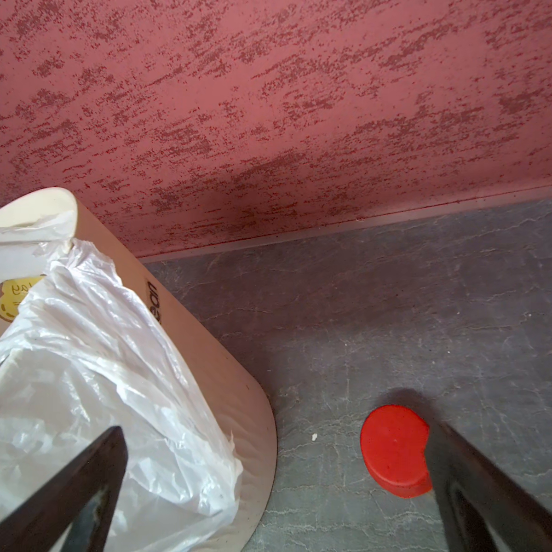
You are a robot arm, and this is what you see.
The red cap at 393,430 is located 0.238 m from the end effector's fingertips.
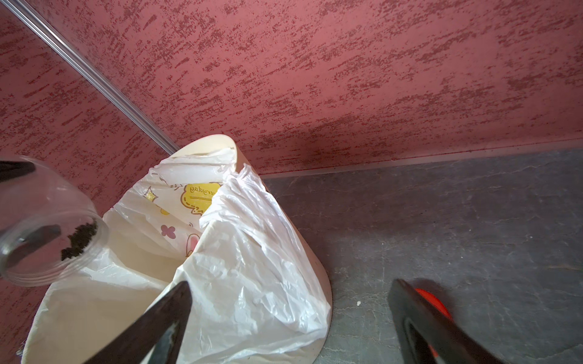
The bag at 260,310 is located 0.083 m from the end effector's fingertips.
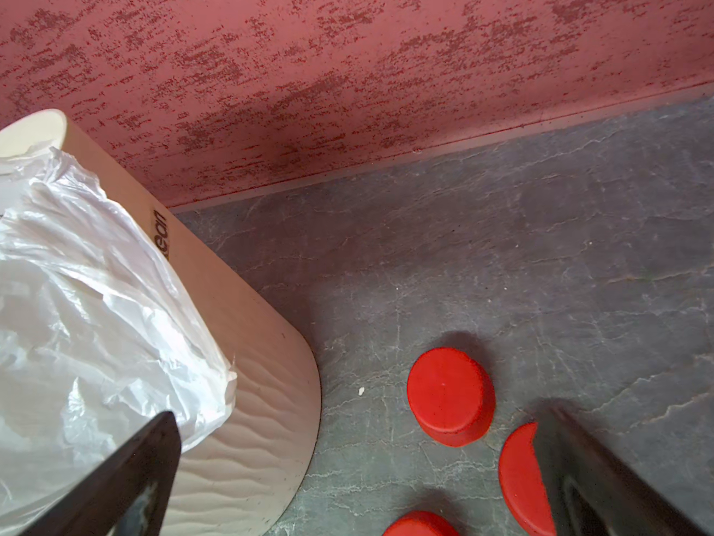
The red cap at 449,381 is located 0.231 m from the end effector's fingertips.
